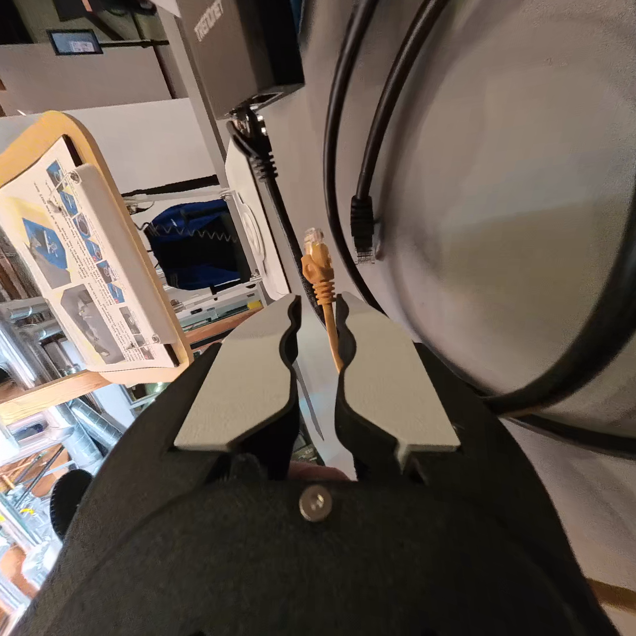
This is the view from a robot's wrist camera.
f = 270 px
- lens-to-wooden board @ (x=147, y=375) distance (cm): 41.0
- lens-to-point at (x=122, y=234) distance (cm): 30.5
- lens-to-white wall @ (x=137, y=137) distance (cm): 374.8
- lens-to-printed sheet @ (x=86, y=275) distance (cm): 36.5
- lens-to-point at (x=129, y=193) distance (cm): 117.8
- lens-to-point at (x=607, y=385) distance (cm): 7.8
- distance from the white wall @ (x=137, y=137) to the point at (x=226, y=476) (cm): 514.4
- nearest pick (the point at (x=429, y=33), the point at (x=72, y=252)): point at (x=429, y=33)
